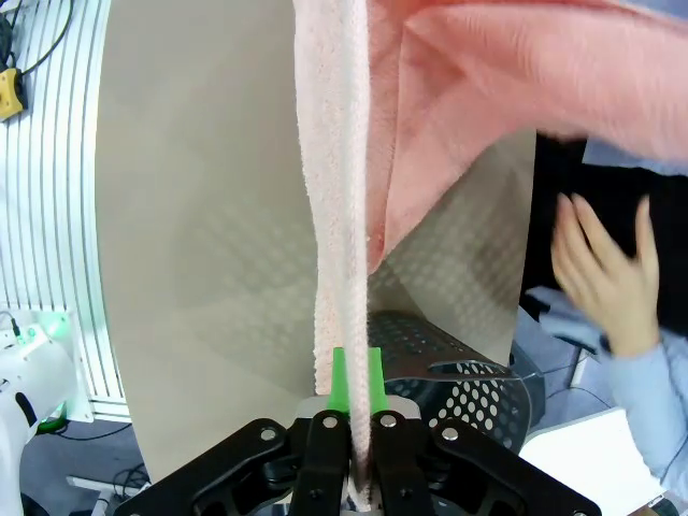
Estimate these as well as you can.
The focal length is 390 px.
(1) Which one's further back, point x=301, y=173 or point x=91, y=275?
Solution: point x=91, y=275
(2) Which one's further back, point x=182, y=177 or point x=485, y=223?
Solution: point x=485, y=223
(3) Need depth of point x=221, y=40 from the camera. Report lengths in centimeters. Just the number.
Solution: 39.9
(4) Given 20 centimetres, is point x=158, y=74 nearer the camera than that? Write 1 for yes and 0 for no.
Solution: 0
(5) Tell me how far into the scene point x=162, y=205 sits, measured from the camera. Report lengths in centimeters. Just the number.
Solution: 43.6
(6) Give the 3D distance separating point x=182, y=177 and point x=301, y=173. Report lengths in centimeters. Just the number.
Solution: 14.6
